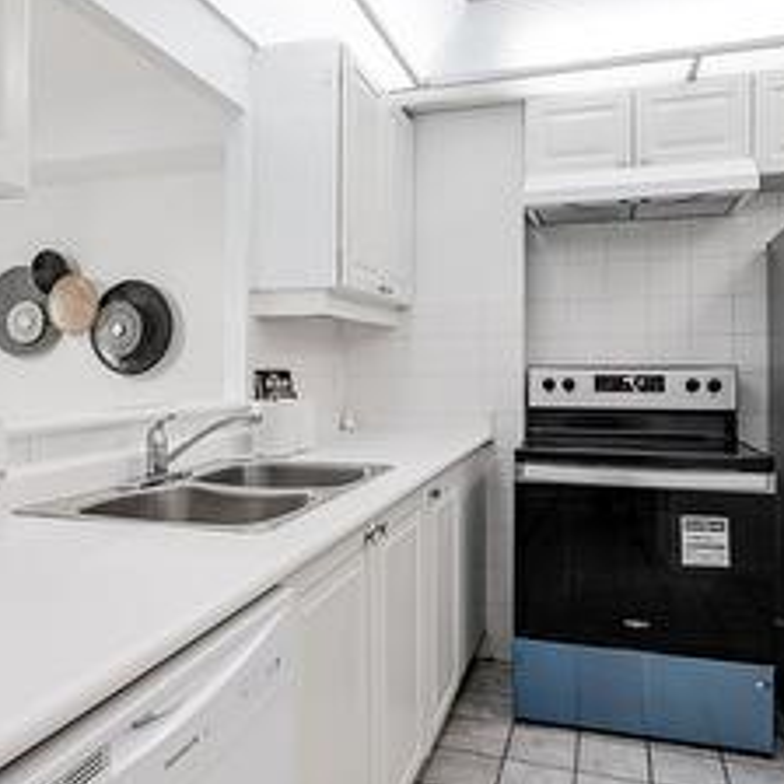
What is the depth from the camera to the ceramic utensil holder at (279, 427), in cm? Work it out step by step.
Edges: (254, 427), (313, 427)
True size across the view ≈ 17.8 cm
Size in the image = 313 − 254 = 59 px
Focal length ≈ 730 px
Distance from the camera = focal length × true size ÷ size in the image = 730 × 17.8 ÷ 59 = 220.2 cm
